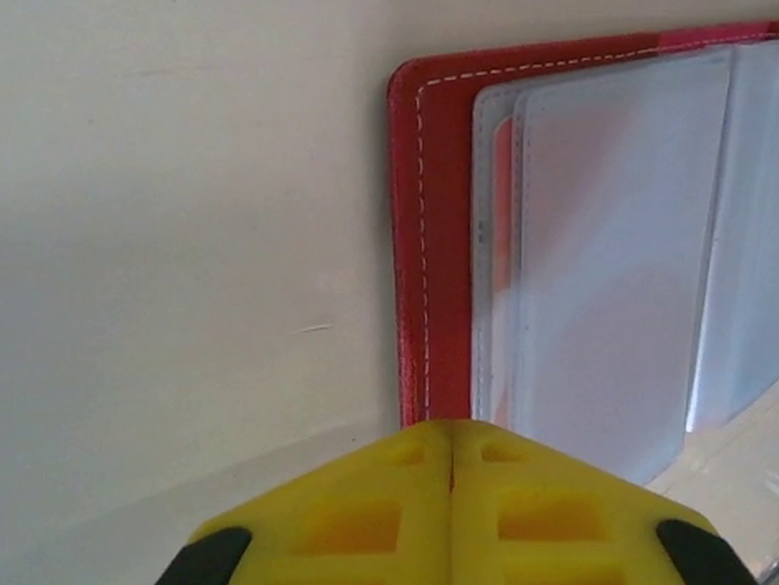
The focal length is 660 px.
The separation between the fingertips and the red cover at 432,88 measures 5 centimetres.
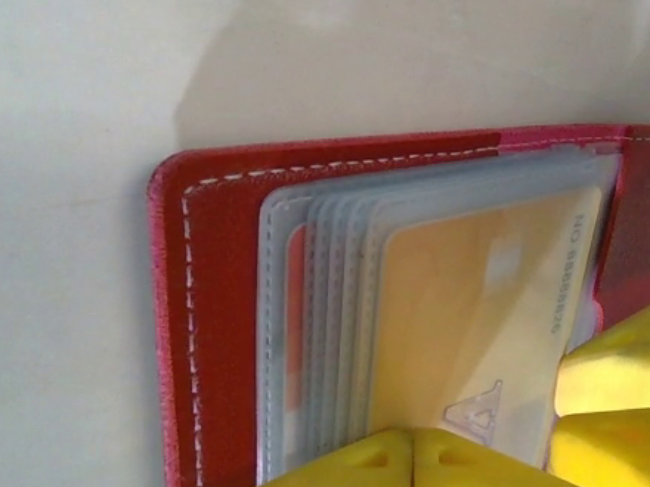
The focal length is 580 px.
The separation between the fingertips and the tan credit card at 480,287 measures 3 centimetres.
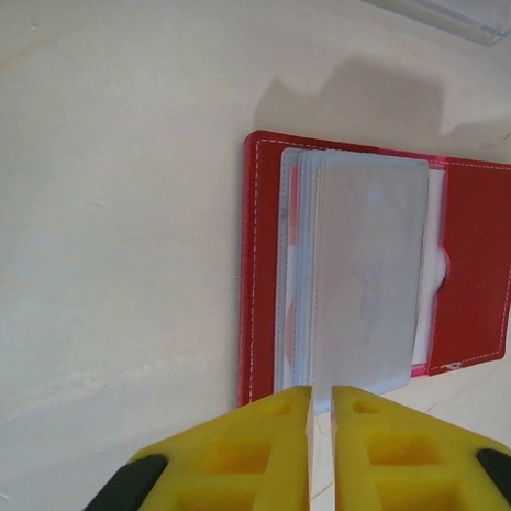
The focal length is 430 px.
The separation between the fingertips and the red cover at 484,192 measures 15 centimetres.
